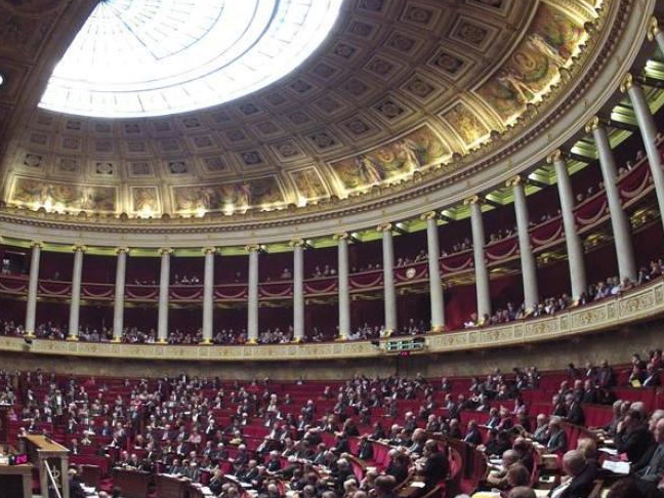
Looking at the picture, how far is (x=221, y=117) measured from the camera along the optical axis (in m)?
32.3

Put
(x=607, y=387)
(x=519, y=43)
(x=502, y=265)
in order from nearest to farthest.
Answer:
(x=607, y=387)
(x=519, y=43)
(x=502, y=265)

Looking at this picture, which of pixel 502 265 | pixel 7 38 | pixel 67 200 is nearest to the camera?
pixel 7 38

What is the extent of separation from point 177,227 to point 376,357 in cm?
1419

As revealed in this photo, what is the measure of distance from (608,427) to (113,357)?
28.2 meters

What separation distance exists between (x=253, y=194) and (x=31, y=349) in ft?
46.3

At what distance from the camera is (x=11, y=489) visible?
37.0 ft

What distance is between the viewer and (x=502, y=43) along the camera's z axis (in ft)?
80.9

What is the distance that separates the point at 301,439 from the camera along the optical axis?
1891 centimetres

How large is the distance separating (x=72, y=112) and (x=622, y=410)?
29255 millimetres

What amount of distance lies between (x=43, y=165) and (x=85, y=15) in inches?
673

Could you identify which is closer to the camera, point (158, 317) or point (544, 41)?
point (544, 41)

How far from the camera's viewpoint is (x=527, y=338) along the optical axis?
22790 millimetres

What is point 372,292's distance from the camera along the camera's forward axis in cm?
3431

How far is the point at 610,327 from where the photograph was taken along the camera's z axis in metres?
18.4

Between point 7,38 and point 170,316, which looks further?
point 170,316

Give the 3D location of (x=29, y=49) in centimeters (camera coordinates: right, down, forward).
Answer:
(-978, -643, 2097)

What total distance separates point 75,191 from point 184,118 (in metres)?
8.59

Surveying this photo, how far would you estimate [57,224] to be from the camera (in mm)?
35694

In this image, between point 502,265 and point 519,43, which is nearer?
point 519,43

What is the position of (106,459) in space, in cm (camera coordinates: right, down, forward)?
(-702, 654, 1997)

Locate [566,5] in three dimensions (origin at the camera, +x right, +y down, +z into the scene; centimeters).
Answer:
(744, -774, 2140)

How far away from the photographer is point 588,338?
20.6 metres
